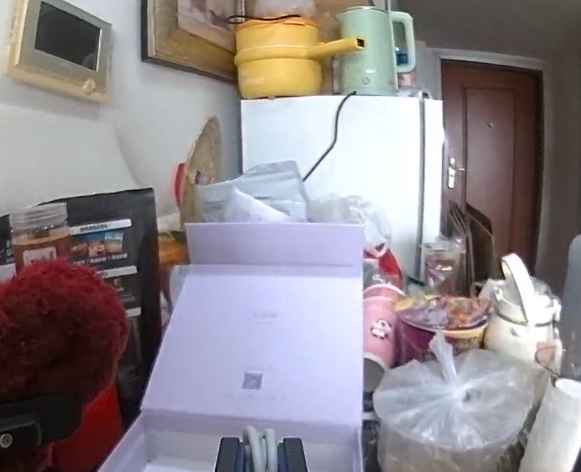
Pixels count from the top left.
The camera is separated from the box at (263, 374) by 44.1 cm.
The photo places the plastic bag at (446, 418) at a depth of 34.4 cm.
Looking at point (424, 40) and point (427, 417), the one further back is point (424, 40).
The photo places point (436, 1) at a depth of 244.5 cm.
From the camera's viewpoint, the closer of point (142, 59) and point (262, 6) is point (142, 59).
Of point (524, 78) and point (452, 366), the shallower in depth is point (452, 366).
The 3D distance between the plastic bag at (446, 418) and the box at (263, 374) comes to 18.9 cm.
